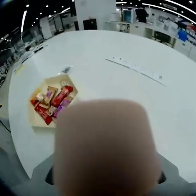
sensor-to-small wrapper seen at (x=66, y=69) distance: 0.350 m
sensor-to-flat white power strip seen at (x=135, y=69) distance: 0.312 m
sensor-to-surface at (x=165, y=47) distance: 0.447 m
sensor-to-tray seen at (x=34, y=121) distance: 0.218 m
sensor-to-surface at (x=154, y=39) distance: 1.980 m
sensor-to-surface at (x=63, y=29) distance: 4.413 m
the surface at (x=80, y=76)/the surface at (x=134, y=41) farther from lens: The surface at (x=134, y=41)
